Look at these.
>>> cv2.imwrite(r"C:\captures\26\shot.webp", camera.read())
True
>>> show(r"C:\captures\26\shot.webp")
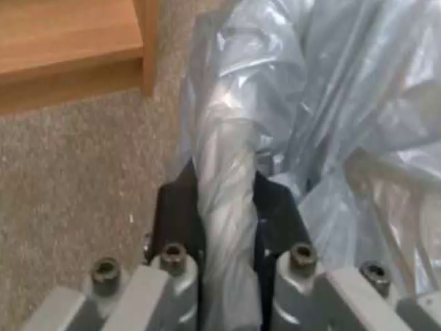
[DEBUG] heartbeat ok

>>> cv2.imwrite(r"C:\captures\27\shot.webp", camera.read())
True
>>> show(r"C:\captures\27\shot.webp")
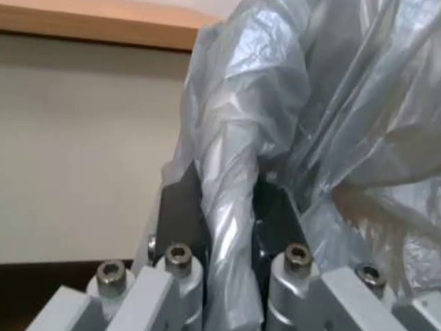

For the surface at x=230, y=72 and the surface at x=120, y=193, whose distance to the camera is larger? surface at x=120, y=193
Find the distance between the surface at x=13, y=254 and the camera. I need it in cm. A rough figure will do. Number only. 25
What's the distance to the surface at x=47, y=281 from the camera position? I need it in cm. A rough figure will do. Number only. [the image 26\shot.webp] 31
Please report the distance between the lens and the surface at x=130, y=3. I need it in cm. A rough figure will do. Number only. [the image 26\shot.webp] 36
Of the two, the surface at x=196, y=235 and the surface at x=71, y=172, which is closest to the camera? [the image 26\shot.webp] surface at x=196, y=235
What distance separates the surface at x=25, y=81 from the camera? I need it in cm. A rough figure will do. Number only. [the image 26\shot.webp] 33
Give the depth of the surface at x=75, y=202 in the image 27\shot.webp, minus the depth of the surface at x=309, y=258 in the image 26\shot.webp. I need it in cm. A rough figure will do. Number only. 16
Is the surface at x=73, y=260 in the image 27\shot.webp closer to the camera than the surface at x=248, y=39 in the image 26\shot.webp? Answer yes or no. No
